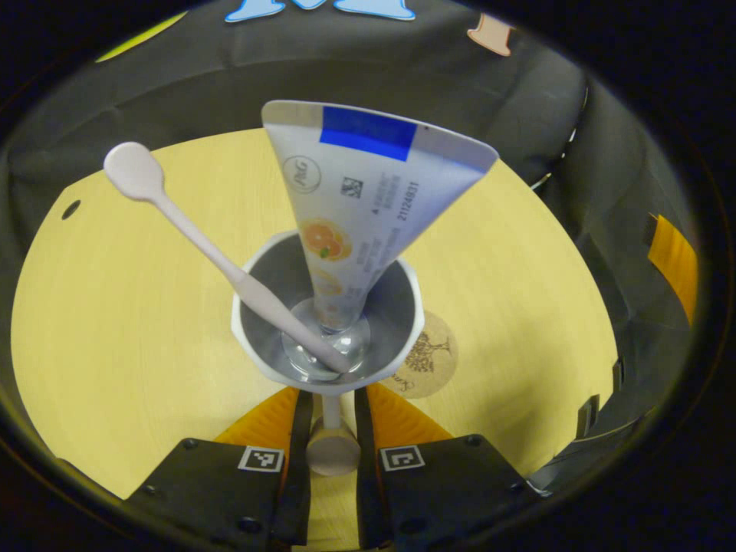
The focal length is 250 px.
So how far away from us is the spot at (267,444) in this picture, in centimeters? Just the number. 6.8
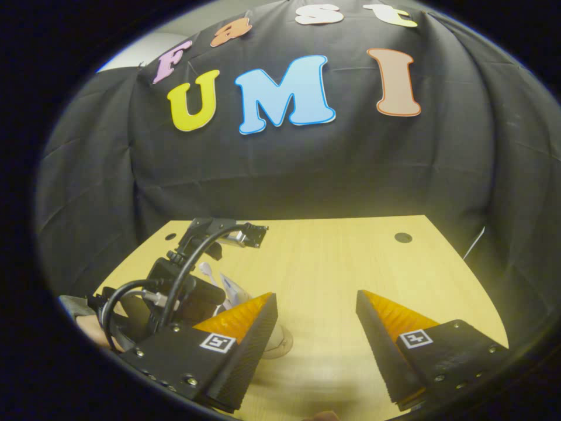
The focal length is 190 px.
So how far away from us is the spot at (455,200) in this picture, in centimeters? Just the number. 42.1
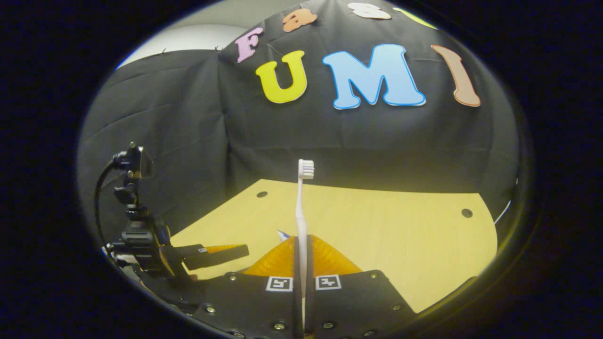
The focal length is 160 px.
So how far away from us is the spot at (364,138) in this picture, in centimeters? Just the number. 51.1
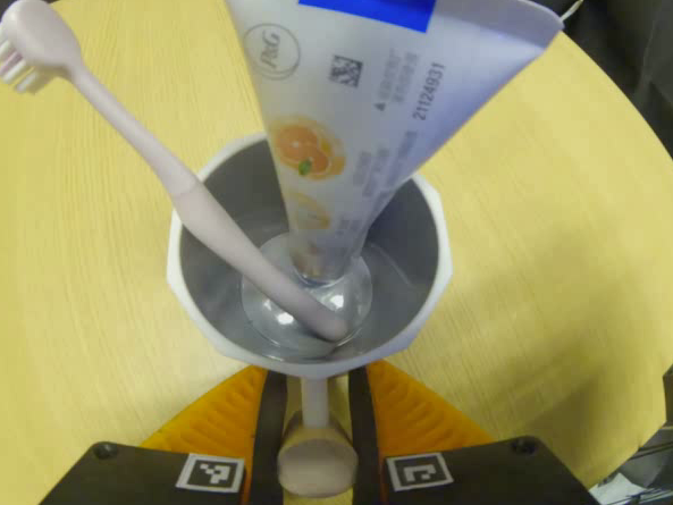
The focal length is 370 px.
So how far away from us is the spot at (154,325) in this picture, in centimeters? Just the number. 19.6
